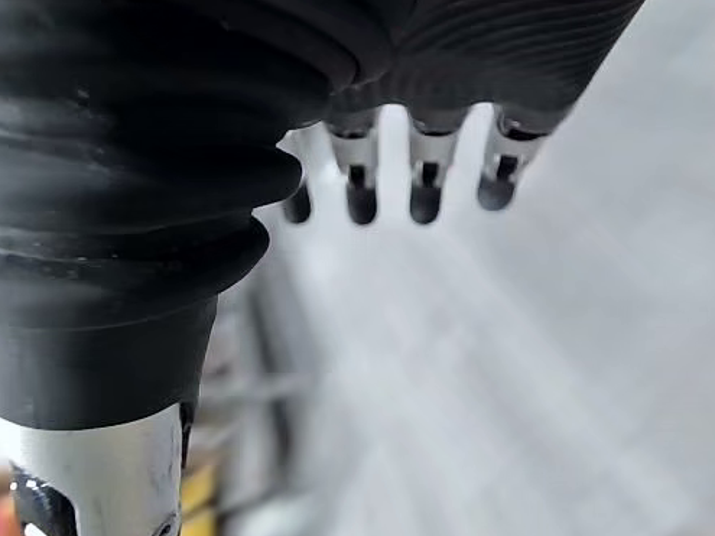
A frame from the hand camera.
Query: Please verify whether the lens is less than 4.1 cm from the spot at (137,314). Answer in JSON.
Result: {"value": false}
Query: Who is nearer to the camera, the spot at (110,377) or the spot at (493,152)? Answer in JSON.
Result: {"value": "spot at (110,377)"}
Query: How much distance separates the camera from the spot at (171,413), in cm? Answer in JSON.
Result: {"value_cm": 8.1}
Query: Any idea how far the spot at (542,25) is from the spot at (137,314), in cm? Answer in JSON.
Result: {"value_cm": 7.2}
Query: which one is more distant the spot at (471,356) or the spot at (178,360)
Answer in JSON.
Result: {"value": "spot at (471,356)"}
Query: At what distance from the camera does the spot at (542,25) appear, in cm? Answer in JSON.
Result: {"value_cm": 6.4}
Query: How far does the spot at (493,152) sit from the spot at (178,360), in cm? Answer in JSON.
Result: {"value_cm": 10.1}
